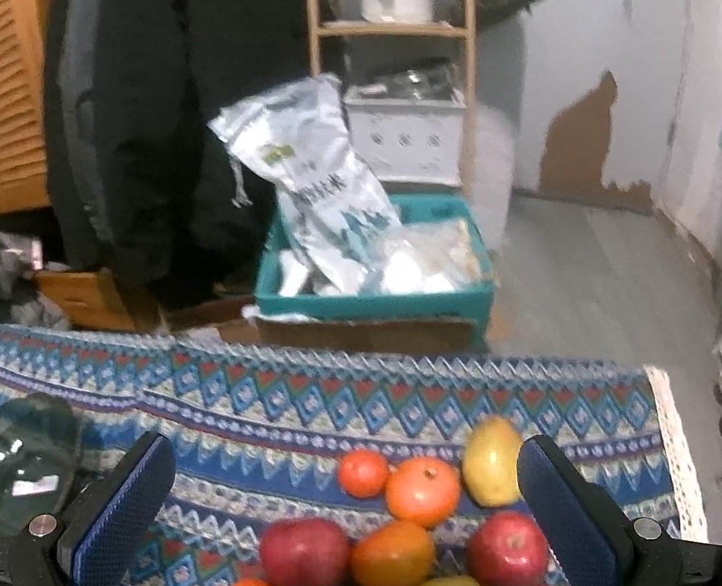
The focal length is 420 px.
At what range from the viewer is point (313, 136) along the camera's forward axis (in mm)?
648

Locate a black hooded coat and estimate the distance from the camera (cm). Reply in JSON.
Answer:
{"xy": [174, 87], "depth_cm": 55.6}

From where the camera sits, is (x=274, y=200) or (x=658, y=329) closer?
(x=274, y=200)

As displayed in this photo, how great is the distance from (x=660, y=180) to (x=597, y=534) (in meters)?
1.94

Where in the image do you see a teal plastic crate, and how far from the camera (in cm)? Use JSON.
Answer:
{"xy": [378, 304], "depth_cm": 58.7}

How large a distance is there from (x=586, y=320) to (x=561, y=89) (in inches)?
35.36

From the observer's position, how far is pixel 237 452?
382 millimetres

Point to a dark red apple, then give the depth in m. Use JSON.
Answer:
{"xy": [304, 557], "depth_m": 0.252}

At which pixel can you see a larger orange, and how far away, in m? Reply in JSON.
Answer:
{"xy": [393, 557], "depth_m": 0.257}

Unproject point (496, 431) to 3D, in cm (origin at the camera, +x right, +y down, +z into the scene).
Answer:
(11.6, 11.6, 33.0)

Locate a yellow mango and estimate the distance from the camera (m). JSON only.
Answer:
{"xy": [491, 460], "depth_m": 0.315}

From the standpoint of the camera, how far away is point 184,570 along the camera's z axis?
0.28m

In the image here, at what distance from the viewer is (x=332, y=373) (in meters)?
0.44

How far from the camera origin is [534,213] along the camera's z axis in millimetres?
1502

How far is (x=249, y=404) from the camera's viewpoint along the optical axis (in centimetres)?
42.3

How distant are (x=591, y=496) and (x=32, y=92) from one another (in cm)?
100.0

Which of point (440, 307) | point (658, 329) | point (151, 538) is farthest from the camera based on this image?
point (658, 329)

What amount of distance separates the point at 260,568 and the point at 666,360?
110.1 centimetres

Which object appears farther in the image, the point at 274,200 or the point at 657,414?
the point at 274,200

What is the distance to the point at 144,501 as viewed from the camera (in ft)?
0.28

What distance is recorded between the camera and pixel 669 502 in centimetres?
28.2

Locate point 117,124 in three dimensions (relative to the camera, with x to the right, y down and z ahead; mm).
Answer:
(-374, -270, 536)
